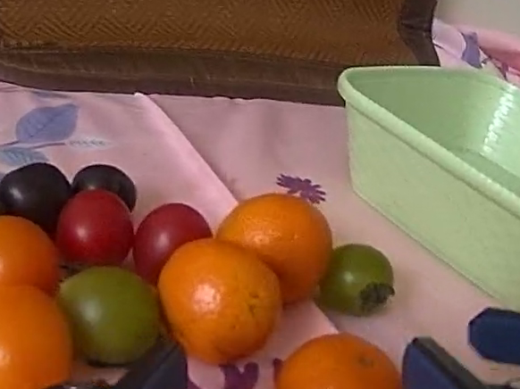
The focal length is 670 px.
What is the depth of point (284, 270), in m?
0.222
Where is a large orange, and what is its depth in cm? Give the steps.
Position in the image: (217, 292)
Endpoints: (158, 283), (277, 322)
Apparent size = √((277 - 158)² + (322 - 283)²) = 125 px
True size ≈ 3.7 cm
Distance = focal length × true size / apparent size = 670 × 3.7 / 125 = 19.8 cm
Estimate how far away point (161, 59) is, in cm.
40.0
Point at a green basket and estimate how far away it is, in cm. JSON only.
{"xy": [475, 127], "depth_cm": 42.7}
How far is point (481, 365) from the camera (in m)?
0.248
